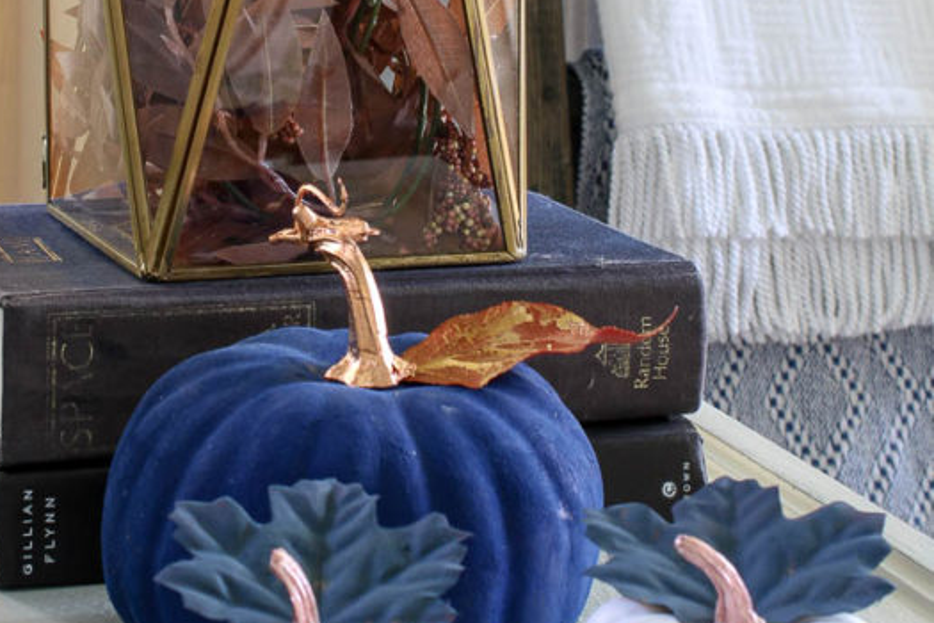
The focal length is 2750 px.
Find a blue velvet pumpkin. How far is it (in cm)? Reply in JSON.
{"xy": [395, 461], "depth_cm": 78.6}
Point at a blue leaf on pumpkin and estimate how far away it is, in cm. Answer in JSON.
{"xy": [328, 556], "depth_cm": 71.2}
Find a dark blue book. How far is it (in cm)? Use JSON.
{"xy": [128, 328], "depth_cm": 89.0}
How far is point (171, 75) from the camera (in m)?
0.925
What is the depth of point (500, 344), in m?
0.822
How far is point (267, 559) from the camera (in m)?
0.710
